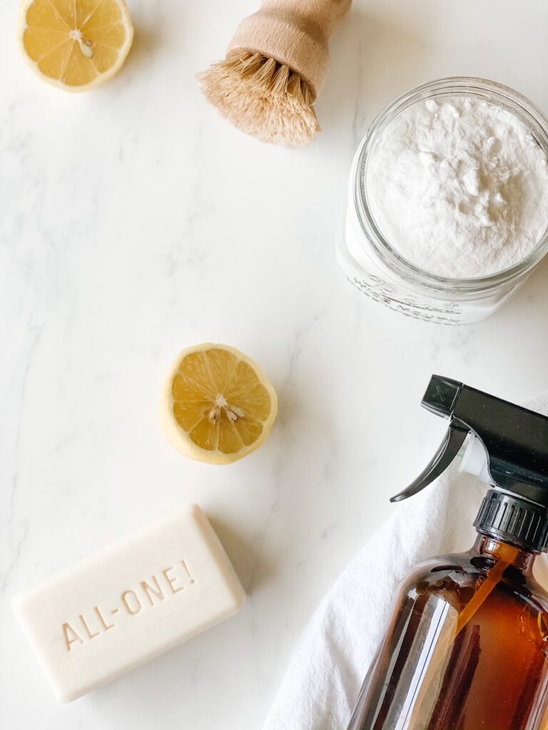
I need to know which is larger in reality, the black spray trigger seen at <437, 460> or the bar of soap seen at <129, 603>.
(A) the black spray trigger
(B) the bar of soap

B

Any idea how wide the bar of soap seen at <129, 603> is?
(A) 6 cm
(B) 4 cm

A

Does a 12 cm opening suffice to grasp the sliced lemon half seen at <217, 403> across its width?
(A) Yes
(B) No

A

